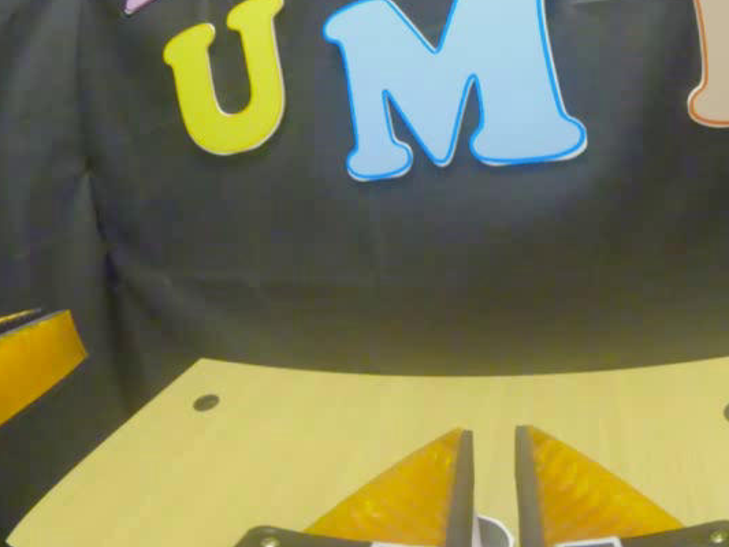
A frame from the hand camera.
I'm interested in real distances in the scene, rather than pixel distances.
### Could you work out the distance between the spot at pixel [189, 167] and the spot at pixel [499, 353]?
664 millimeters.

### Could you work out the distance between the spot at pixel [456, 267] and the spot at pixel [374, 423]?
308 millimeters.

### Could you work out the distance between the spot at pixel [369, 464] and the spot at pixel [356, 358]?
268 millimeters.

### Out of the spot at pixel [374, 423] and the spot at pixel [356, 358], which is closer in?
The spot at pixel [374, 423].

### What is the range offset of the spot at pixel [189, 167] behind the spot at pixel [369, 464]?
192 millimeters.

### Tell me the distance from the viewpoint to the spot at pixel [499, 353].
669 millimeters.

